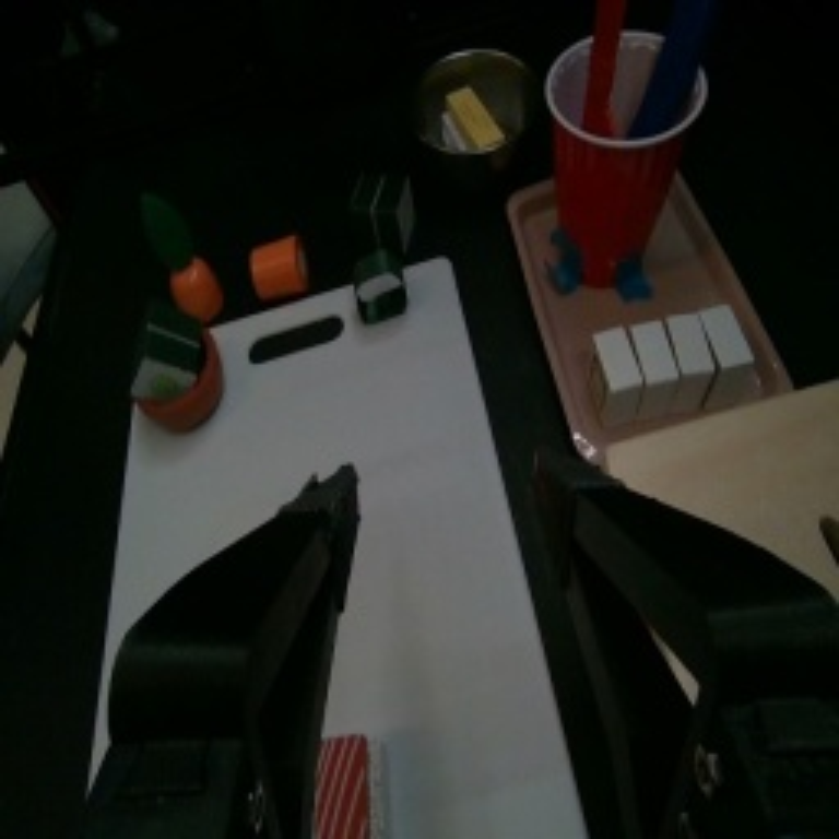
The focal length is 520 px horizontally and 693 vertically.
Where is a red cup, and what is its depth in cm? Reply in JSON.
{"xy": [611, 191], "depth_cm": 34.3}
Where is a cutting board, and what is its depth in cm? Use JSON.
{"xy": [437, 657], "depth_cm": 30.2}
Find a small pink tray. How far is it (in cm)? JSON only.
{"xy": [686, 267], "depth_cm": 40.9}
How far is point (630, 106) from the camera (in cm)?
37.0
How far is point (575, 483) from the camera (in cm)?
11.9
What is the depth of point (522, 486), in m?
0.346
